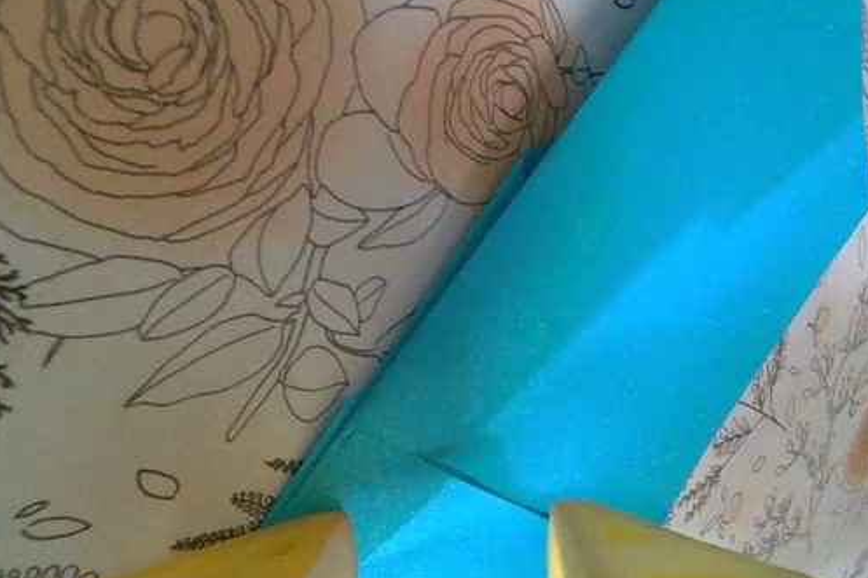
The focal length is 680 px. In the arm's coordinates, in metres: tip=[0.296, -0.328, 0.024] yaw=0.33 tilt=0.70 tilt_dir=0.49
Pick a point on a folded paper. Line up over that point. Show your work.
Folded paper: at (655, 269)
Spot straight below the gripper: (415, 512)
Offset right in the picture ≈ 0.042 m
Offset up in the picture ≈ 0.030 m
Picture right, in the arm's axes = (cos(yaw), sin(yaw)) = (cos(0.33), sin(0.33)) = (0.946, 0.324)
Picture up, in the arm's axes = (-sin(yaw), cos(yaw)) = (-0.324, 0.946)
Move = offset right * picture right + offset up * picture up = 0.042 * (0.946, 0.324) + 0.030 * (-0.324, 0.946) = (0.030, 0.042) m
Target = tip + move = (0.296, -0.328) + (0.030, 0.042) = (0.326, -0.286) m
Distance to move = sqrt(0.030^2 + 0.042^2) = 0.052 m
Lined up before moving (within 0.02 m)? 0.052 >= 0.02, so no
